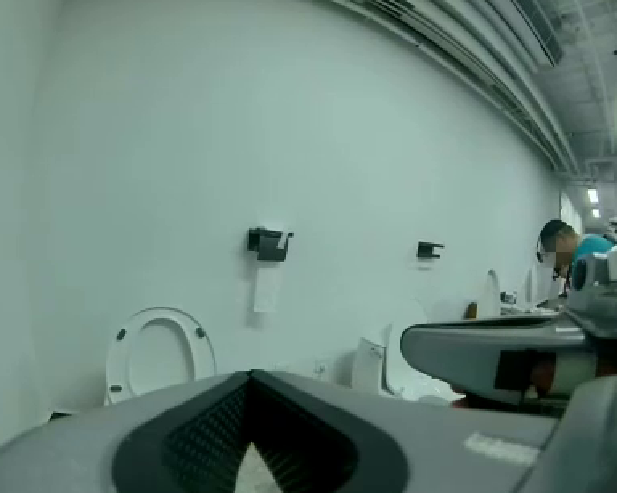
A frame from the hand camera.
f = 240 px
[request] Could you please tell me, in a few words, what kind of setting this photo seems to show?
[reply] A mock restroom in an indoor workspace
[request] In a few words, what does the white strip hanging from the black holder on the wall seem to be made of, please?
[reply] Thin paper
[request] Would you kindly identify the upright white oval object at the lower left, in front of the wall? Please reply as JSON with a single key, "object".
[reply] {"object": "raised toilet seat"}
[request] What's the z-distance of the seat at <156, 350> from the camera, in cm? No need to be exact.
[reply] 65 centimeters.
